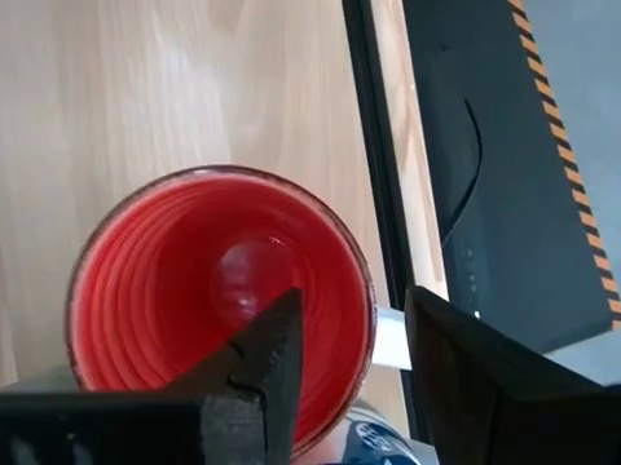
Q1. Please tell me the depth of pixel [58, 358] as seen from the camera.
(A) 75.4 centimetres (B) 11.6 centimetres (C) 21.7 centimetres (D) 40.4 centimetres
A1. C

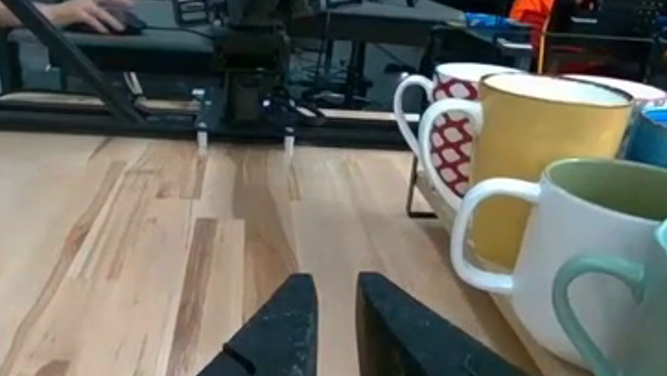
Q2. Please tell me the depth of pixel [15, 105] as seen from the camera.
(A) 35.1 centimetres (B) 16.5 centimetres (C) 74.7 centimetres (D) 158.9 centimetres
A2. C

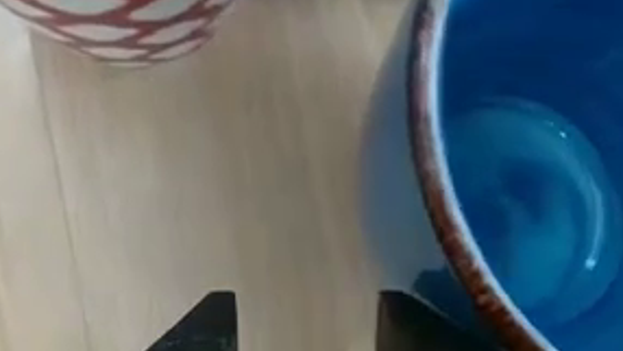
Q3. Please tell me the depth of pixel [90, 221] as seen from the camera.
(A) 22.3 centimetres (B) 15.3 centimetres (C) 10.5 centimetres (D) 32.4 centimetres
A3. A

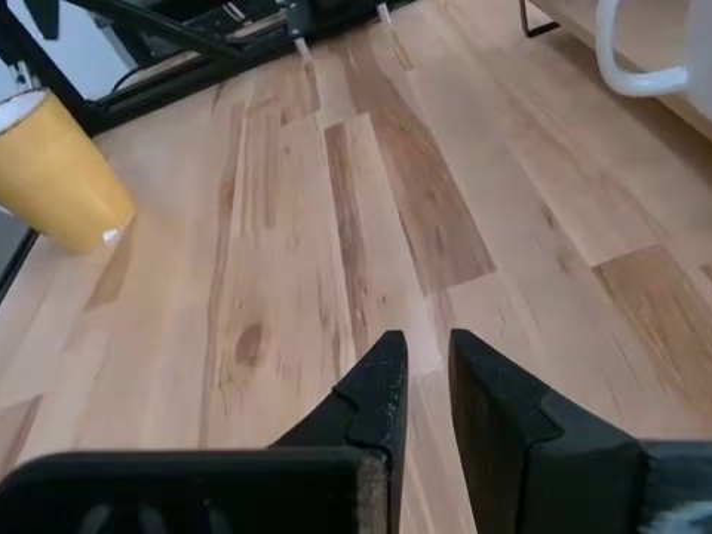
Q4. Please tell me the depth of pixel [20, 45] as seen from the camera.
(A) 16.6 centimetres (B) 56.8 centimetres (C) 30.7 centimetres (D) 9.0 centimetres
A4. B

